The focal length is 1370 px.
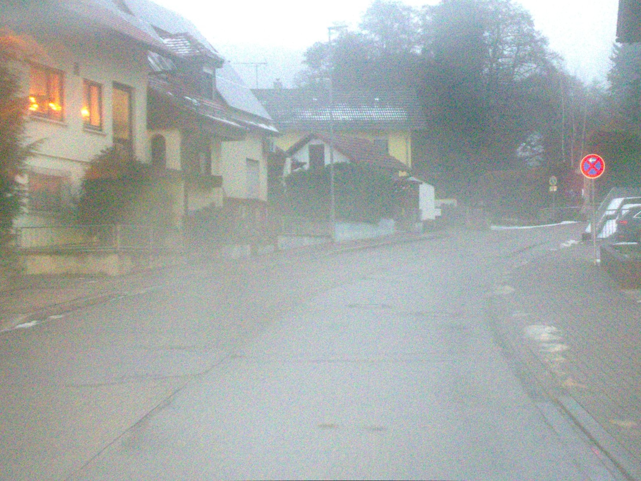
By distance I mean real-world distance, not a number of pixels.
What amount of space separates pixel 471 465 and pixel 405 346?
749 centimetres

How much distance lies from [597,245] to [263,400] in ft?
76.2

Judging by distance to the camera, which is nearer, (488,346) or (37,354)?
(37,354)

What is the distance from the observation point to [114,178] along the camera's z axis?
32970 mm

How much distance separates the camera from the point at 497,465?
865 cm

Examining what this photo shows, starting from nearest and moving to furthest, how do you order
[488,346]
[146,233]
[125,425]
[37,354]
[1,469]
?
1. [1,469]
2. [125,425]
3. [37,354]
4. [488,346]
5. [146,233]

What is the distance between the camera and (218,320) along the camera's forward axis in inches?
782

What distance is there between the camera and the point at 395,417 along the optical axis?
10.8 metres

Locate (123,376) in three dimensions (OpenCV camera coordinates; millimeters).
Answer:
(-1880, 1294, 13170)

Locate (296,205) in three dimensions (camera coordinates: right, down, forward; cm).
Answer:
(-90, -130, 5198)

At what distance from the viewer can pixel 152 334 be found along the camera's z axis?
17.2 m

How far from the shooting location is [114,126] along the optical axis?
121ft

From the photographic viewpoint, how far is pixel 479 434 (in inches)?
393

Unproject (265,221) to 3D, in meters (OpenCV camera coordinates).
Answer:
(-1.96, -0.68, 48.64)

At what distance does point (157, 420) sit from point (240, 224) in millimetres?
29976

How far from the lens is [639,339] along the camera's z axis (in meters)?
16.2

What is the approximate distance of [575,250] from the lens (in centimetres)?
3396

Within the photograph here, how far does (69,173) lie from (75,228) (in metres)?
1.36

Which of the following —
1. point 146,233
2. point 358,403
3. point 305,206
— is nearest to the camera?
point 358,403

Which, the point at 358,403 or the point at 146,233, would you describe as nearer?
the point at 358,403

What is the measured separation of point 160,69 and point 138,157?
6.80 metres

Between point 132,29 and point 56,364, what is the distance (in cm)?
2361

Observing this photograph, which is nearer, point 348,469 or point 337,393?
point 348,469
